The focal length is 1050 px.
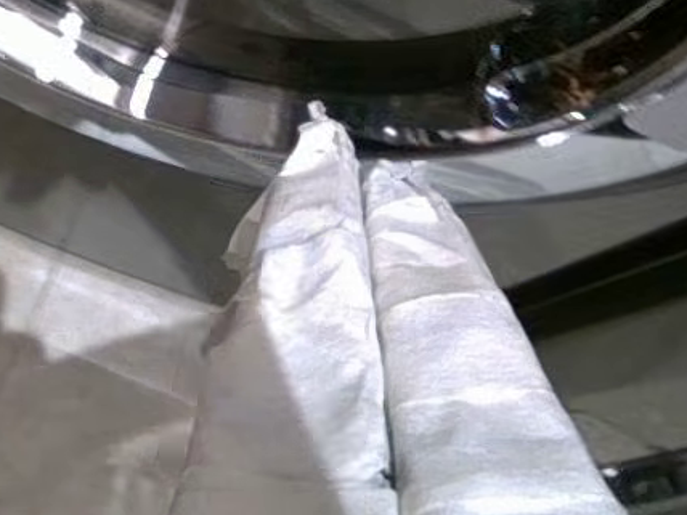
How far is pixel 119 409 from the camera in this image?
92.6 cm

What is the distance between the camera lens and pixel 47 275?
93.7cm

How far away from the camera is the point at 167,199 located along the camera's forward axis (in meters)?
0.77

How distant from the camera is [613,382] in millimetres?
843

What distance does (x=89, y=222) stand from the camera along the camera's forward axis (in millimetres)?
861

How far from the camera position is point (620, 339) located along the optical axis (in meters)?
0.76

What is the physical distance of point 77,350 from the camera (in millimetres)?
928

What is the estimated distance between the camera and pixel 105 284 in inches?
37.60
